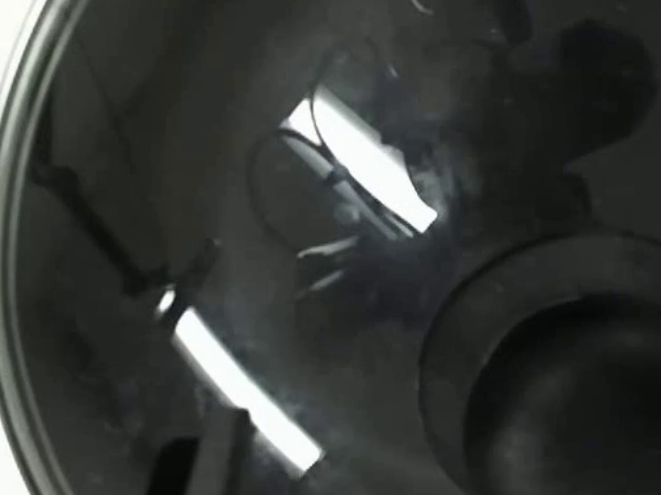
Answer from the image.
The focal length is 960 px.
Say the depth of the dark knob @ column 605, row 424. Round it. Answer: 15 cm
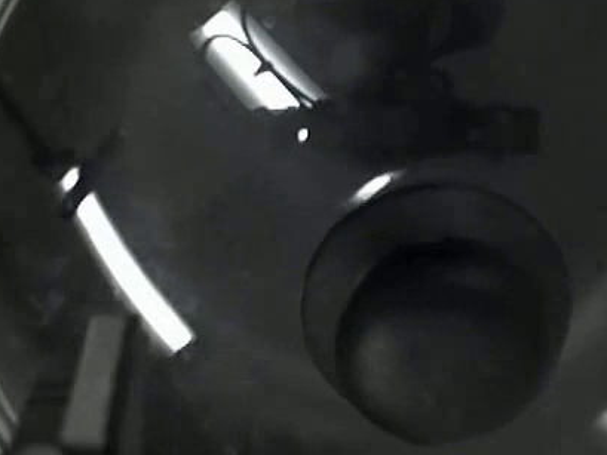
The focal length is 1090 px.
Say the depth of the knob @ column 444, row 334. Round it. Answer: 22 cm
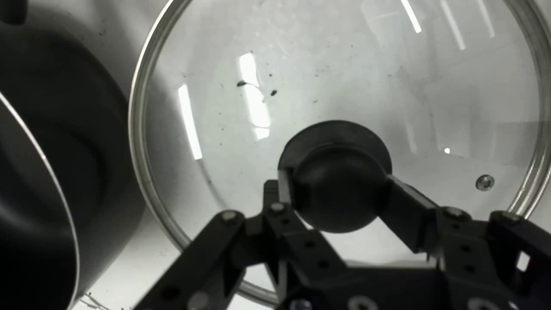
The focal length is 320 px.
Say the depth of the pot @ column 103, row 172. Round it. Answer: 20 cm
